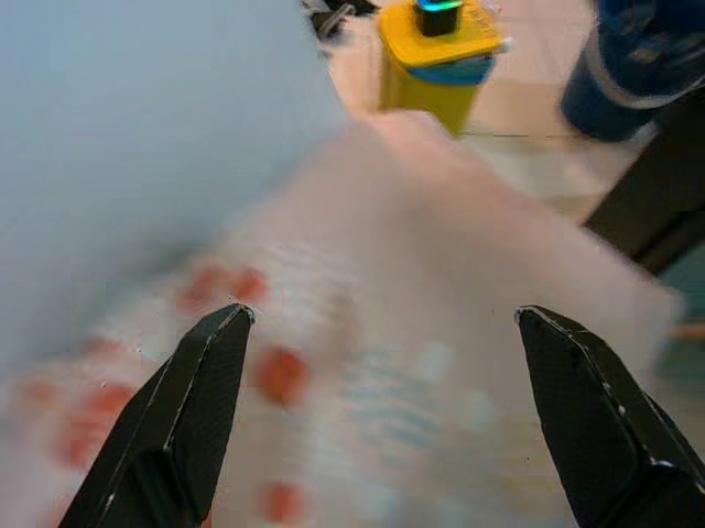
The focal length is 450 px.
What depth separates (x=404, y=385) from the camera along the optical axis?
0.274 meters

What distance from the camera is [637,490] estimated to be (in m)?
0.069

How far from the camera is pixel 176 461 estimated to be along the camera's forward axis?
7.0cm

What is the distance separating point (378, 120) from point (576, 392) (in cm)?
39.4

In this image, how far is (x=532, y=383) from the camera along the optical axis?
0.361 ft

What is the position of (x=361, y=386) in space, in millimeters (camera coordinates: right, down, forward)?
(3, 76, 274)

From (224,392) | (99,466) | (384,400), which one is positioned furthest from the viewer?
(384,400)

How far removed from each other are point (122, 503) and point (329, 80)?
0.419 meters

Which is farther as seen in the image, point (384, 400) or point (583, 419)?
point (384, 400)

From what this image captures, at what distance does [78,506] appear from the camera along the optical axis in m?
0.061

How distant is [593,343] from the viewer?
0.087 meters

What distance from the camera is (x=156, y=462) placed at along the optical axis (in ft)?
0.224

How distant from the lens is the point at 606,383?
7.8 cm

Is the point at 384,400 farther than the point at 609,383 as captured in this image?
Yes

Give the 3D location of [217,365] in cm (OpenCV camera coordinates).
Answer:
(-2.7, 2.0, 8.8)

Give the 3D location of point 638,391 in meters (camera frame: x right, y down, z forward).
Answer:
(0.048, 0.022, 0.076)

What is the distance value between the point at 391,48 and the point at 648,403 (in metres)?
1.047

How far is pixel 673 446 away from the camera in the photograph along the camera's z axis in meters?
0.068

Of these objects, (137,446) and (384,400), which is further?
(384,400)

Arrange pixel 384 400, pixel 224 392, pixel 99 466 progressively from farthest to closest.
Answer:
pixel 384 400 > pixel 224 392 > pixel 99 466
